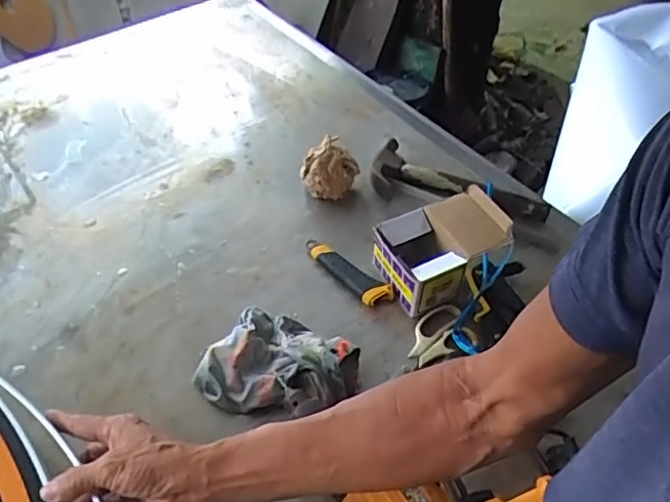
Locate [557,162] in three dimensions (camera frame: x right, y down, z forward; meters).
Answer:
(0.462, -0.184, 1.203)

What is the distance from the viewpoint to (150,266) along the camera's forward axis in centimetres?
83.5

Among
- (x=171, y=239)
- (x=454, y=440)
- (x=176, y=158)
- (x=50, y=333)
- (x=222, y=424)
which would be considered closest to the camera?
(x=454, y=440)

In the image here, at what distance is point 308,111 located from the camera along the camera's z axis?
1.16m

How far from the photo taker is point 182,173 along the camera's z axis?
3.148ft

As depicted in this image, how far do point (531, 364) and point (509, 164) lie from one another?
1788 mm

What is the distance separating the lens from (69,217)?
893 millimetres

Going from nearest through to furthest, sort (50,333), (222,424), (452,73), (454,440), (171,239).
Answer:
1. (454,440)
2. (222,424)
3. (50,333)
4. (171,239)
5. (452,73)

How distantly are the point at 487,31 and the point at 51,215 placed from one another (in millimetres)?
1759

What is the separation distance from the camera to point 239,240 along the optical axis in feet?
2.90

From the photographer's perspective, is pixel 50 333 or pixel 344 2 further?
pixel 344 2

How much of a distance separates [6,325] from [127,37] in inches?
26.27

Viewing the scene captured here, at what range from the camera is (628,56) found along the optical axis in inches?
53.60

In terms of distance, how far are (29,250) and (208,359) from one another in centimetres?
35.0

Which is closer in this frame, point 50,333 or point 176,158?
point 50,333

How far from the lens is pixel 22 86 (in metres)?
1.22

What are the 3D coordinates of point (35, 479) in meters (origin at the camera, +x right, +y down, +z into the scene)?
(-0.251, 0.192, 0.485)

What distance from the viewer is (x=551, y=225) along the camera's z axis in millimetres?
907

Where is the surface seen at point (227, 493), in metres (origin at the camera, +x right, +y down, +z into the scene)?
(-0.086, 0.194, 0.465)

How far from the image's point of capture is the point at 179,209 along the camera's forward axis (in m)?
0.91

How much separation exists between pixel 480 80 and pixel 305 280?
64.65 inches

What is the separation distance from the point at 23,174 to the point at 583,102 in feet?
3.73

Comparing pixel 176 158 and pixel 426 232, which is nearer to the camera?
pixel 426 232
